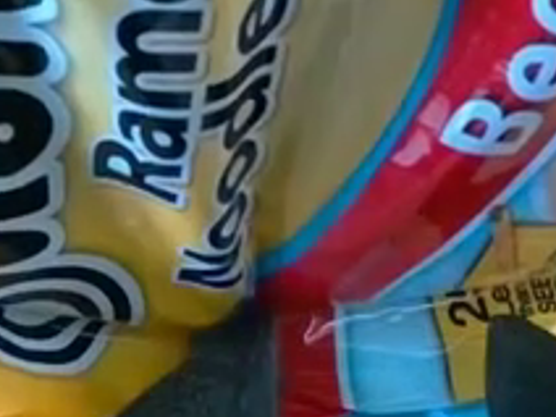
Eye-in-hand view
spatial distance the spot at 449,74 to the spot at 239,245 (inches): 1.0
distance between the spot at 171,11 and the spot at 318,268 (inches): 1.4
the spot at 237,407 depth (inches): 3.2
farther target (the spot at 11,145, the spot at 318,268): spot at 318,268
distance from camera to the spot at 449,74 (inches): 2.9
